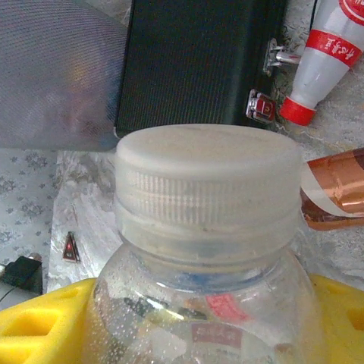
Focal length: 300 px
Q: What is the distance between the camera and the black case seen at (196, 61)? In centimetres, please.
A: Approximately 30.4cm.
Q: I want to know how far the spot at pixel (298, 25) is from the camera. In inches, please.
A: Approximately 11.5in.
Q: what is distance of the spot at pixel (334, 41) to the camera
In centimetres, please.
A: Approximately 22.7cm.
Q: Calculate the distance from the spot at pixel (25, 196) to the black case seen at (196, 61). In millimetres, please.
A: Approximately 573mm.
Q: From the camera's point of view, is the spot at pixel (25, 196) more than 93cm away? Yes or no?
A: No.
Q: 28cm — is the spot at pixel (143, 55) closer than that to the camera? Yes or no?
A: No.
